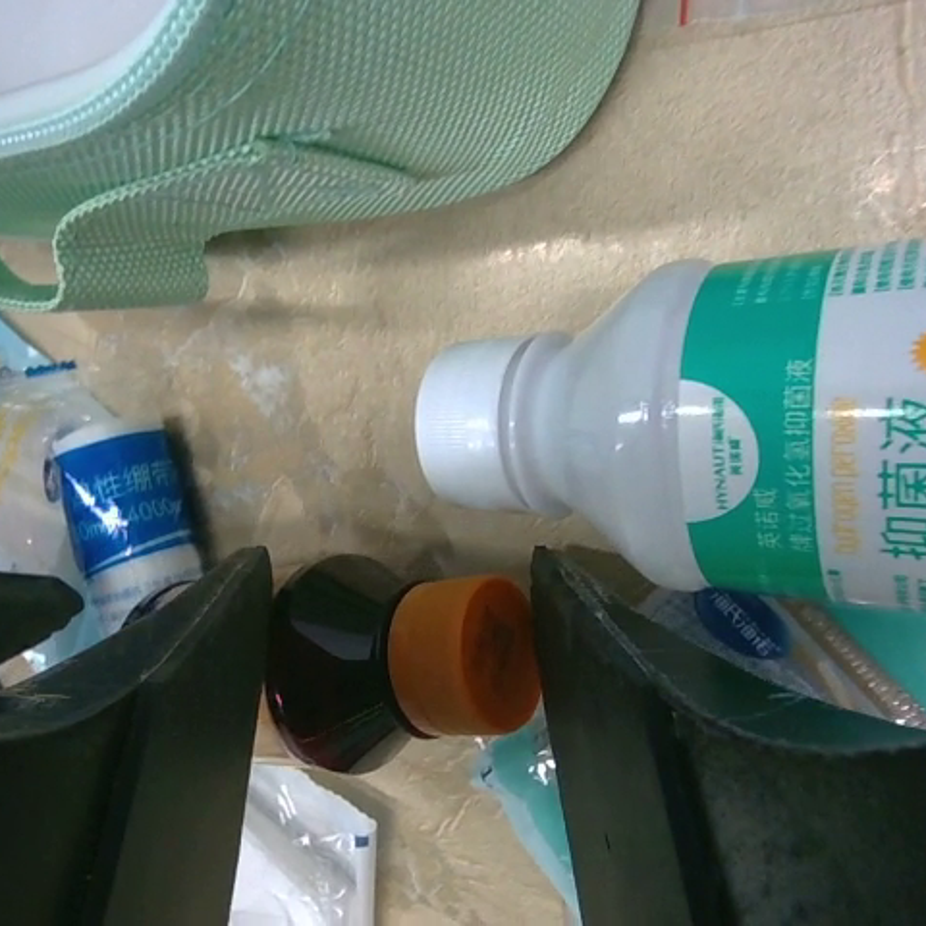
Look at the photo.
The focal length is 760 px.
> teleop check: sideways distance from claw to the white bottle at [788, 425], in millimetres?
41 millimetres right, more or less.
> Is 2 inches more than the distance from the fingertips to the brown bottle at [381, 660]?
Yes
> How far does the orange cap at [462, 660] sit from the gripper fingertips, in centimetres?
Around 3.3 centimetres to the orange cap at [462, 660].
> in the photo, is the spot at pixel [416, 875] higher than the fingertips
No.
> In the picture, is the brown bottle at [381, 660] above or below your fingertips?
In the picture, the brown bottle at [381, 660] is below the fingertips.
